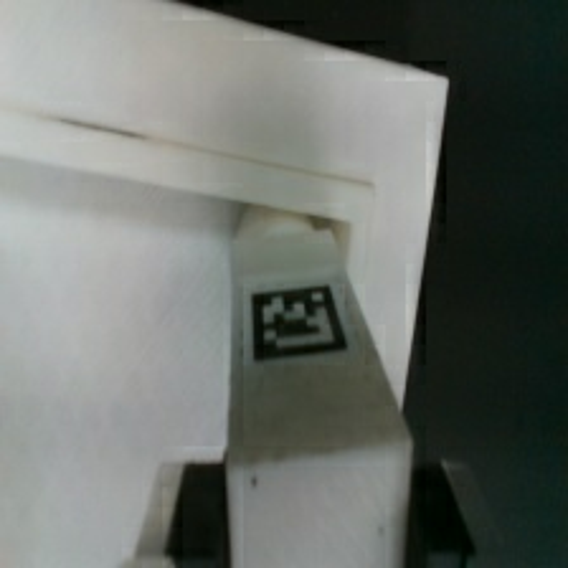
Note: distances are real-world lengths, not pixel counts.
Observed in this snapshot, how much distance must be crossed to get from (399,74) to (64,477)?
5.95 inches

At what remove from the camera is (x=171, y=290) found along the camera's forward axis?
151mm

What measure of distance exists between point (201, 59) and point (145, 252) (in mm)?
52

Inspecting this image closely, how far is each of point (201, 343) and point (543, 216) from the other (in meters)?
0.148

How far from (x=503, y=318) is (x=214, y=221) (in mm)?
130

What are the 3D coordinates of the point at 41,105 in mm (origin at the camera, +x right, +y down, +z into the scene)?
(-68, -27, 111)

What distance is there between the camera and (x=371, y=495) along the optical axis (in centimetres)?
7.0

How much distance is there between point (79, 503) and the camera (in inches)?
6.42

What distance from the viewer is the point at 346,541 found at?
7.1 centimetres

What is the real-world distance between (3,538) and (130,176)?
0.366 ft

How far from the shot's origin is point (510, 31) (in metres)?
0.154

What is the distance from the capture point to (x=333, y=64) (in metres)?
0.119

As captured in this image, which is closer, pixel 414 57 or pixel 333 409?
pixel 333 409

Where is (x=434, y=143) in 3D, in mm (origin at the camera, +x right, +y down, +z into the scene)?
(47, -25, 129)

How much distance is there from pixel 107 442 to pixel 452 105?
0.155 meters

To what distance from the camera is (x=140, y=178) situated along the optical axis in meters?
0.118

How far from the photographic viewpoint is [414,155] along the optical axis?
128 millimetres

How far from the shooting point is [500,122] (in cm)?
16.1

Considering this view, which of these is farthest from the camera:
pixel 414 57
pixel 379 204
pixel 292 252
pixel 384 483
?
pixel 414 57

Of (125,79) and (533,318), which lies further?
(533,318)

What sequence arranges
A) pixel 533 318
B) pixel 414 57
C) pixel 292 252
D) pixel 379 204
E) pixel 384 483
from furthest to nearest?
pixel 533 318, pixel 414 57, pixel 379 204, pixel 292 252, pixel 384 483

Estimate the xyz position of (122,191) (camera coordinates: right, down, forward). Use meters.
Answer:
(-0.058, -0.017, 0.141)

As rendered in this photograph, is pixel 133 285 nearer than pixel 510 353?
Yes
